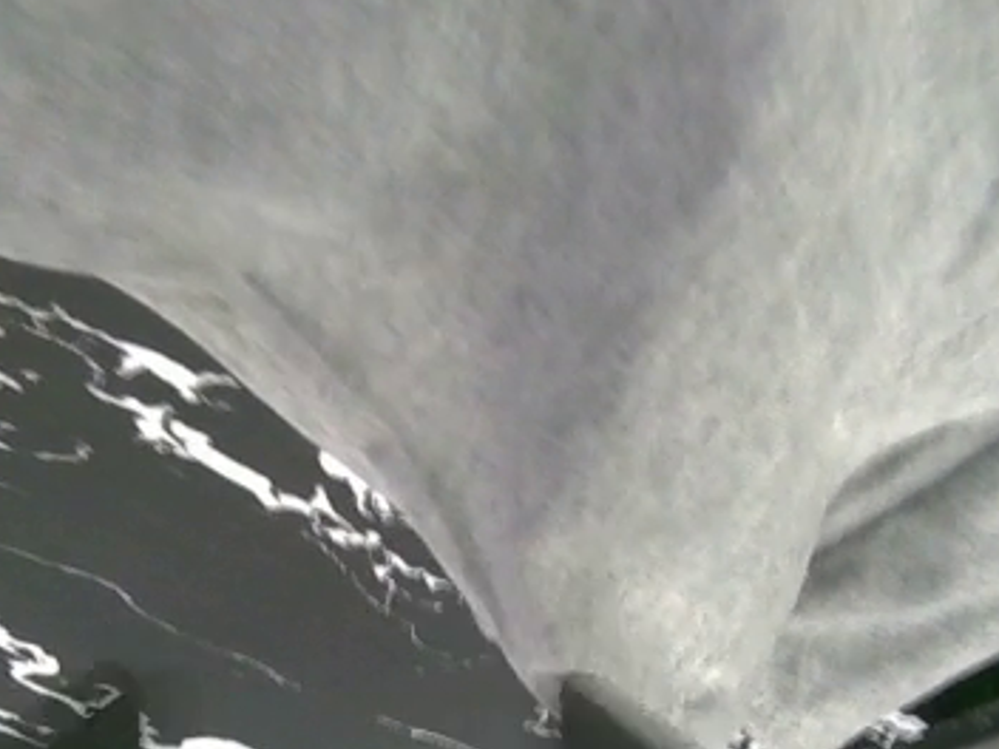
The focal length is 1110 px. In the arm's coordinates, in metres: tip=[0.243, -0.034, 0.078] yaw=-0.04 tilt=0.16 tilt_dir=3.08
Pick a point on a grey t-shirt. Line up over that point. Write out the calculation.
Grey t-shirt: at (759, 236)
Going straight down, the gripper lands at: (407, 447)
Error right in the image ≈ 0.039 m
Error up in the image ≈ 0.057 m
Image right, in the arm's axes = (cos(yaw), sin(yaw)) = (cos(-0.04), sin(-0.04)) = (0.999, -0.040)
Image up, in the arm's axes = (-sin(yaw), cos(yaw)) = (0.040, 0.999)
Move = error right × image right + error up × image up = 0.039 × (0.999, -0.040) + 0.057 × (0.040, 0.999) = (0.041, 0.055) m
Goal = tip + move = (0.243, -0.034) + (0.041, 0.055) = (0.284, 0.021) m
Distance to move = √(0.041² + 0.055²) = 0.069 m
Lined up to begin with (within 0.02 m)? 0.069 ≥ 0.02, so no
